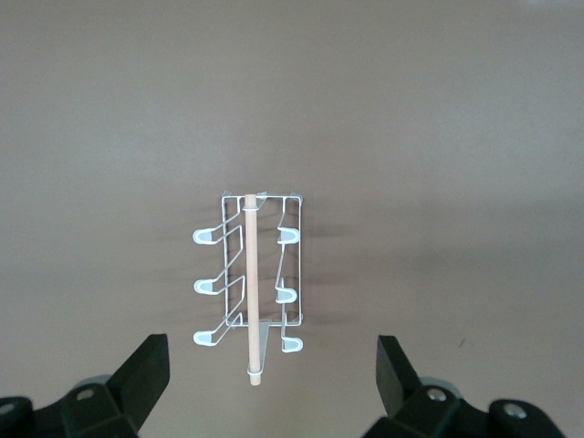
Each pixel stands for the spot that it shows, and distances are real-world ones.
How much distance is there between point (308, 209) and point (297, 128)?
0.136 metres

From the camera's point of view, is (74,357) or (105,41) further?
(74,357)

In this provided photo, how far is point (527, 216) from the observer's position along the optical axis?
60.8 cm

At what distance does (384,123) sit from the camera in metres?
0.584

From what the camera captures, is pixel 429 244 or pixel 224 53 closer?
pixel 224 53

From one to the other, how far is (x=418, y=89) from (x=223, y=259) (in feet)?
1.423

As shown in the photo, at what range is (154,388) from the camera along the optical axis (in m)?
0.137

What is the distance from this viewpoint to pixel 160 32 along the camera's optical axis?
56.2 centimetres

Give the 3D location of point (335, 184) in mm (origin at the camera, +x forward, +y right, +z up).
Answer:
(598, 68, 64)

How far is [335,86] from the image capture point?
1.887 ft

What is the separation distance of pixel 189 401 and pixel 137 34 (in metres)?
0.646

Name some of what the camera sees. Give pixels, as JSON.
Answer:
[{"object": "holder", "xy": [260, 283]}]

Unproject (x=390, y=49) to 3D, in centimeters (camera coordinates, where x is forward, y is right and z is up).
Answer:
(56.7, 15.4, 28.0)

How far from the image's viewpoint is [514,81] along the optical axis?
1.889 ft

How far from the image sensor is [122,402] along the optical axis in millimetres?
113

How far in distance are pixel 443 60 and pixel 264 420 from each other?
0.708 metres

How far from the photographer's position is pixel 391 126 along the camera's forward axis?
58.5cm
